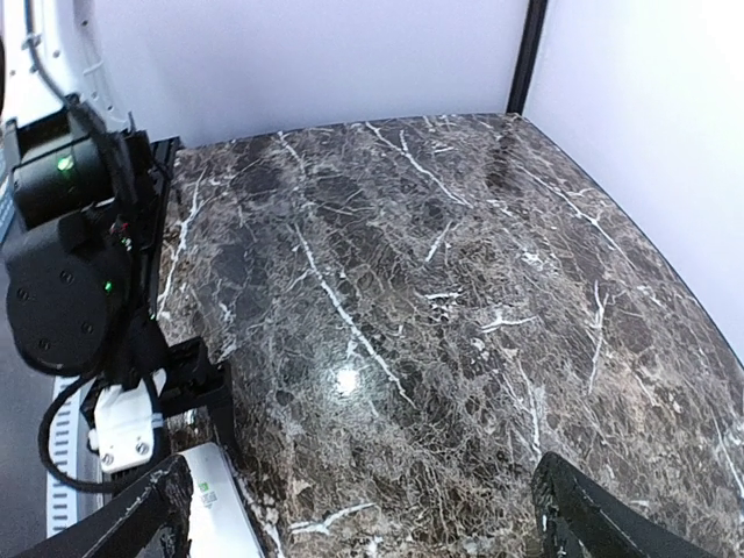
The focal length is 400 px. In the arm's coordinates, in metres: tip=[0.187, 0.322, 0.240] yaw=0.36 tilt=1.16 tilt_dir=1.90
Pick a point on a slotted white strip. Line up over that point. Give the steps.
Slotted white strip: pixel (63, 435)
Going straight down, the gripper lands at: (340, 539)
Error right in the image ≈ -0.281 m
Error up in the image ≈ 0.058 m
Image right, in the arm's axes = (cos(yaw), sin(yaw)) = (cos(0.36), sin(0.36)) = (0.936, 0.352)
Image up, in the arm's axes = (-sin(yaw), cos(yaw)) = (-0.352, 0.936)
Move = error right * image right + error up * image up = -0.281 * (0.936, 0.352) + 0.058 * (-0.352, 0.936) = (-0.283, -0.045) m
Goal = tip + move = (0.187, 0.322) + (-0.283, -0.045) = (-0.096, 0.277) m
Length of the move = sqrt((-0.283)^2 + (-0.045)^2) = 0.287 m
Lined up before the move (within 0.02 m)? 0.287 >= 0.02, so no
